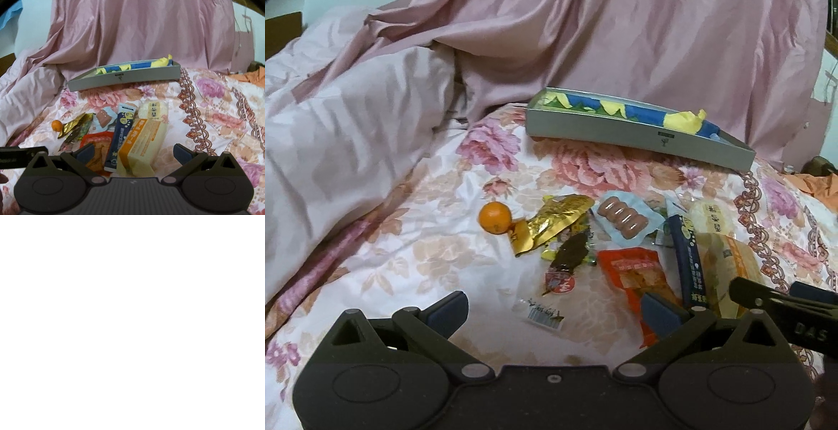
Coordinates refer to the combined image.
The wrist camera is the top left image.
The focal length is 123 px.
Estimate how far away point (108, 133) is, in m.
0.285
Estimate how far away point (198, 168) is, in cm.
6.6
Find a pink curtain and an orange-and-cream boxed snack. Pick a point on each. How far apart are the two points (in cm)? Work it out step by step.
Pink curtain: pixel (140, 33), depth ~ 53.6 cm
Orange-and-cream boxed snack: pixel (142, 147), depth ~ 17.3 cm
Difference in the image plane ~ 47.2 cm
Depth difference = 53.6 - 17.3 = 36.3 cm
Distance = sqrt(difference in the image plane**2 + depth difference**2) = sqrt(47.2**2 + 36.3**2) = 59.5 cm
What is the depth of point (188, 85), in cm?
30.7
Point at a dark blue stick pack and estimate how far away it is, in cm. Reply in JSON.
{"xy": [122, 132], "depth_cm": 25.0}
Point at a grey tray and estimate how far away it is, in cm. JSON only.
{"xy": [126, 78], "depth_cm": 32.1}
